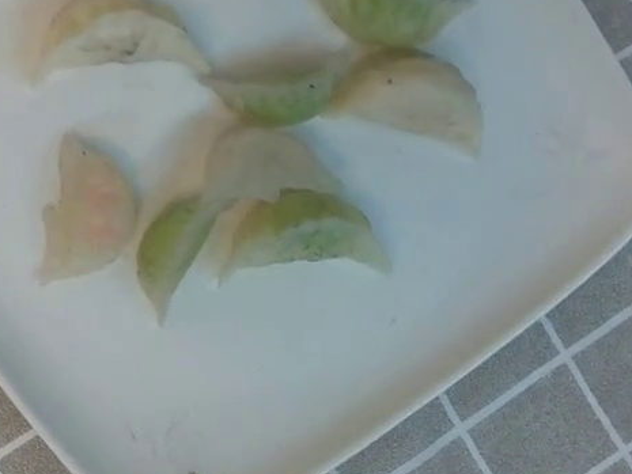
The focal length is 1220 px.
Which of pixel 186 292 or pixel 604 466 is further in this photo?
pixel 604 466

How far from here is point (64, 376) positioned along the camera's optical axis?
0.370 meters

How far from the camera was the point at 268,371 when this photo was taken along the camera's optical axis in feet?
1.290

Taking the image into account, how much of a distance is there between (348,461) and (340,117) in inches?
4.44

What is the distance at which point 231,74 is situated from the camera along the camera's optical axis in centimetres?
40.1

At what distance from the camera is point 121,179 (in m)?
0.382

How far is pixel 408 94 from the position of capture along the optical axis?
409 mm

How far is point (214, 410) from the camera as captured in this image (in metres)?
0.385

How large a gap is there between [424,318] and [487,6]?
111mm

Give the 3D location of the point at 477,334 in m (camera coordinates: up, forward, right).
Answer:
(-0.033, 0.417, 0.053)

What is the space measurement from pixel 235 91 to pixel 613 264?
0.151m

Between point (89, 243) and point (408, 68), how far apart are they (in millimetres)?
119

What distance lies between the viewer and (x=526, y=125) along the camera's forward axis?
17.15 inches

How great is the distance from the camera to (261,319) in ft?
1.293

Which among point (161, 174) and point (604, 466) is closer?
point (161, 174)

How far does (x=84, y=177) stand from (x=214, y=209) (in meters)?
0.042

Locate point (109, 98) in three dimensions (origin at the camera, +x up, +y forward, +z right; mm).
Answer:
(44, 387, -65)

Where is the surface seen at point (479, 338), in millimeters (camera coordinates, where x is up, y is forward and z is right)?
(-34, 416, 53)

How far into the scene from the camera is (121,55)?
38.4cm

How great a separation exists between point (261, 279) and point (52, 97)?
0.089 metres
